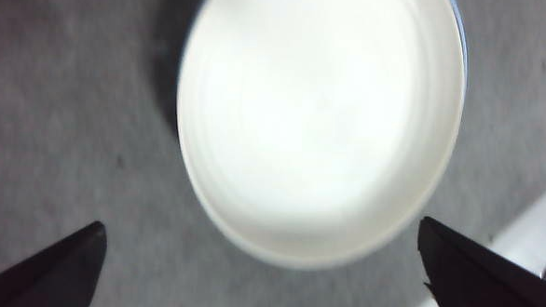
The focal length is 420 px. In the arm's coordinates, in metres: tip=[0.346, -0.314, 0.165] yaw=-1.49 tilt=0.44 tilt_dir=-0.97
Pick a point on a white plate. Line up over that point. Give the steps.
White plate: pixel (322, 78)
Spot straight below the gripper: (187, 158)
Gap right in the image ≈ 0.092 m
Gap up in the image ≈ 0.040 m
Image right, in the arm's axes = (cos(yaw), sin(yaw)) = (cos(-1.49), sin(-1.49)) = (0.081, -0.997)
Image up, in the arm's axes = (-sin(yaw), cos(yaw)) = (0.997, 0.081)
Move = gap right * image right + gap up * image up = 0.092 * (0.081, -0.997) + 0.040 * (0.997, 0.081) = (0.047, -0.088) m
New position = tip + move = (0.346, -0.314) + (0.047, -0.088) = (0.393, -0.402) m
Distance to move = sqrt(0.047^2 + (-0.088)^2) = 0.100 m
Lined up before the move (within 0.02 m)? 0.100 >= 0.02, so no
